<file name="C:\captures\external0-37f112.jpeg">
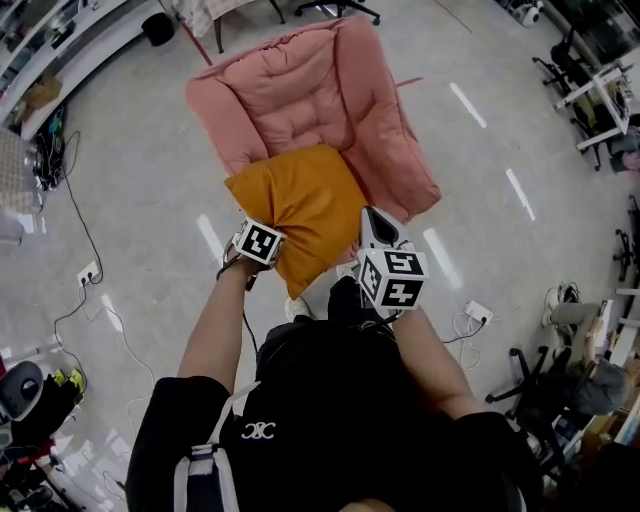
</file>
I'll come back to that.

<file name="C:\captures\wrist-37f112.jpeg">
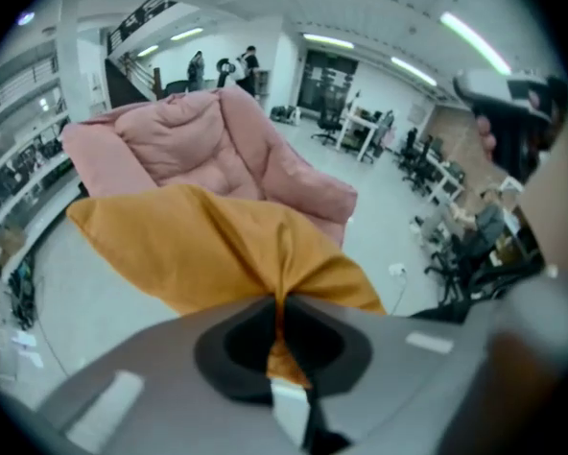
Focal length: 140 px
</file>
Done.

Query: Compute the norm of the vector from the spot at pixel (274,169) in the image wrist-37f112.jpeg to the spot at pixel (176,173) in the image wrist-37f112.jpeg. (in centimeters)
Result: 36.6 centimeters
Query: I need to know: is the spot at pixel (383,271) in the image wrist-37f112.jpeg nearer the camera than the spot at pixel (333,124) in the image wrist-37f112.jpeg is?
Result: yes
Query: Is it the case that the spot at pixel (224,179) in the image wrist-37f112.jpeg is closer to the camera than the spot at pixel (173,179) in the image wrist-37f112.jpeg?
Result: no
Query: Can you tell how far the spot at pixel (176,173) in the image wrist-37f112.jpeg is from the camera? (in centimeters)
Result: 32.3 centimeters
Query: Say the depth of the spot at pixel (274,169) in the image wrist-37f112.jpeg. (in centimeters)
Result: 56.6 centimeters
